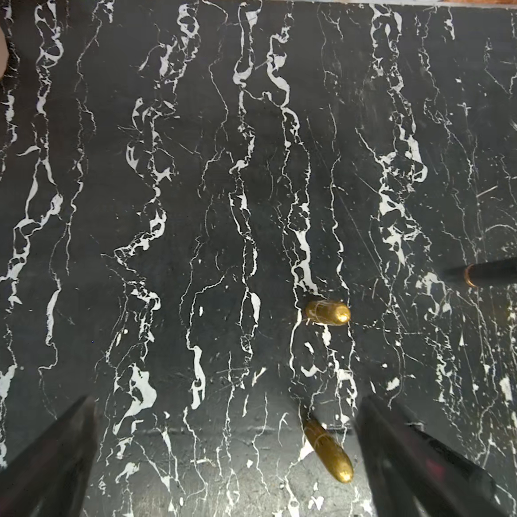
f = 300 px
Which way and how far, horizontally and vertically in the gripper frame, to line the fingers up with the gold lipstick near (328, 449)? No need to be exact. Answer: 74 millimeters right, 145 millimeters down
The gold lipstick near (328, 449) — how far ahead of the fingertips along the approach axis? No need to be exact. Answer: approximately 74 millimeters
